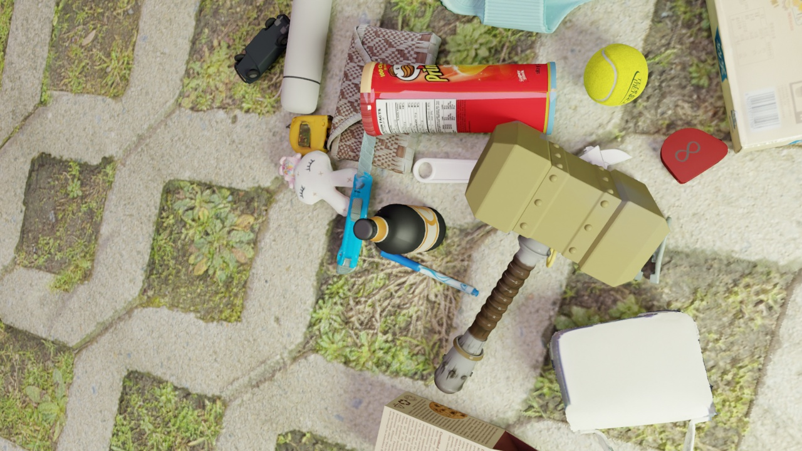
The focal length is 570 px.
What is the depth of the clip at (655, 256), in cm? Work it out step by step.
Edges: (671, 218), (637, 281)
Real span parallel to the image plane ≈ 7.9 cm
Span in the image = √((671 − 637)² + (281 − 218)²) = 72 px
Depth = focal length × real span ÷ span in the image = 570 × 7.9 ÷ 72 = 62.5 cm
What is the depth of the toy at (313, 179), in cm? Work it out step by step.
Edges: (279, 162), (353, 186)
Real span parallel to the image plane ≈ 10.5 cm
Span in the image = √((353 − 279)² + (186 − 162)²) = 78 px
Depth = focal length × real span ÷ span in the image = 570 × 10.5 ÷ 78 = 76.7 cm
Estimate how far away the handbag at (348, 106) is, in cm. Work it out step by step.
Edges: (408, 31), (376, 167)
Real span parallel to the image plane ≈ 18.3 cm
Span in the image = √((408 − 376)² + (167 − 31)²) = 140 px
Depth = focal length × real span ÷ span in the image = 570 × 18.3 ÷ 140 = 74.5 cm
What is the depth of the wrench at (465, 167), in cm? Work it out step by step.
Edges: (412, 173), (631, 157)
Real span parallel to the image plane ≈ 26.6 cm
Span in the image = √((631 − 412)² + (173 − 157)²) = 220 px
Depth = focal length × real span ÷ span in the image = 570 × 26.6 ÷ 220 = 68.9 cm
